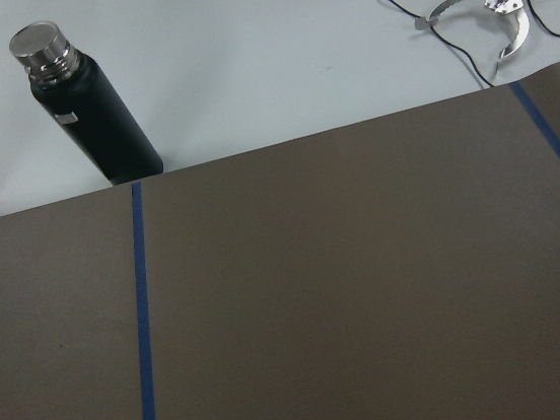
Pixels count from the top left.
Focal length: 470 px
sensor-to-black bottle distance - 45 centimetres
